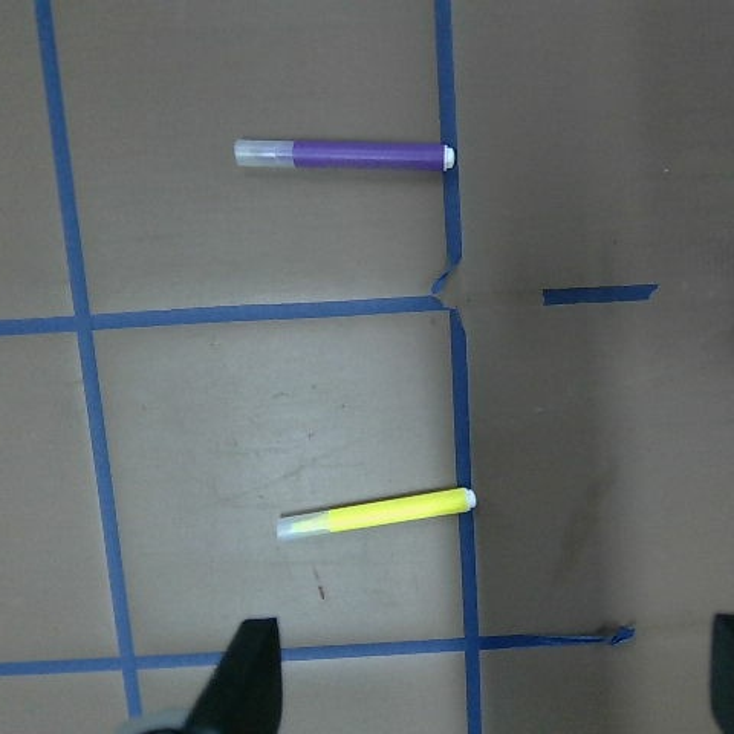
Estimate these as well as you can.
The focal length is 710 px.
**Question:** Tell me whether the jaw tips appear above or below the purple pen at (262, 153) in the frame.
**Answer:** below

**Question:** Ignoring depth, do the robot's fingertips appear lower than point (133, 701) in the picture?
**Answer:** no

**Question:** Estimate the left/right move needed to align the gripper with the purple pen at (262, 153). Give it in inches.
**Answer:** 4.9 inches to the left

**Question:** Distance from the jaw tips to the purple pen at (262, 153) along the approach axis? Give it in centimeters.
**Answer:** 29.0 centimeters

